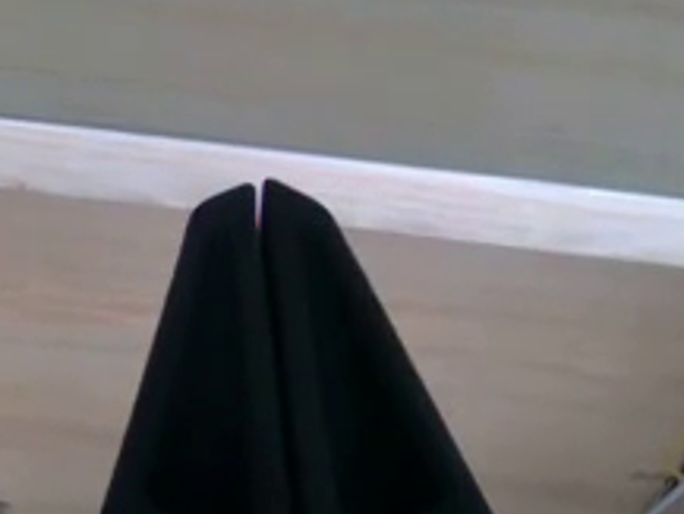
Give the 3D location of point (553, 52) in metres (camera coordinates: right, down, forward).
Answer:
(0.055, -0.055, 0.294)

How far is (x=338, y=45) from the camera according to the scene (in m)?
0.28

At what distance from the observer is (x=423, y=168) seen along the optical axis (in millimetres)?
237

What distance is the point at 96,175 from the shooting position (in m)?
0.23

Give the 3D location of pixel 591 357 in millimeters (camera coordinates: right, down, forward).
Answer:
(198, 84, 893)

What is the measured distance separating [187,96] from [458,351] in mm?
663

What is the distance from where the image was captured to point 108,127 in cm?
22.8

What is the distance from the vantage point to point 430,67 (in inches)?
10.87

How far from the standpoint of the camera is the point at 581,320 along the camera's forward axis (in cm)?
86.5

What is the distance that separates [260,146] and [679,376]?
0.75m

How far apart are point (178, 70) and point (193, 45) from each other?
0.01 meters

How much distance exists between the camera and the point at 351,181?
0.24 m

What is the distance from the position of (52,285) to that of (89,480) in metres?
0.23

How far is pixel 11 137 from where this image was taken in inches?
8.89

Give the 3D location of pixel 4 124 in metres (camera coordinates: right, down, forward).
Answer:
(-0.076, -0.029, 0.224)

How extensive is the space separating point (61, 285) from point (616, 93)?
575 millimetres

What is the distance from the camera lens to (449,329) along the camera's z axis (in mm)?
869
